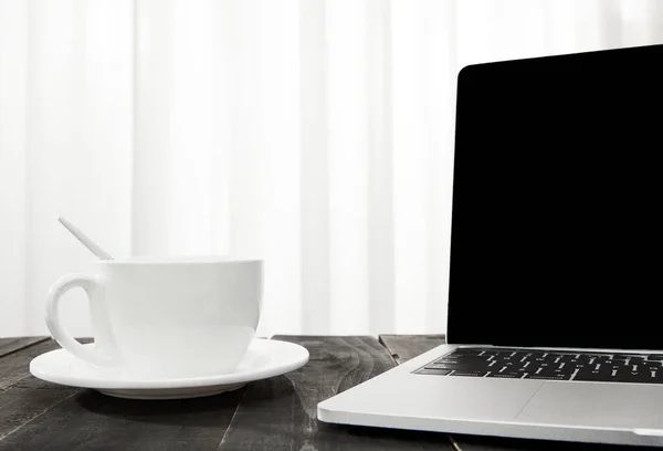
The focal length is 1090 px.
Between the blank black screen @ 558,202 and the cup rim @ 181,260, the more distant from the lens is the blank black screen.
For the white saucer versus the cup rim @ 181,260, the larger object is the white saucer.
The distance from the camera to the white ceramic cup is sixty centimetres.
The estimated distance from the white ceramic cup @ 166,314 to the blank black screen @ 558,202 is thirty-one centimetres.
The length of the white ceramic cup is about twelve centimetres.
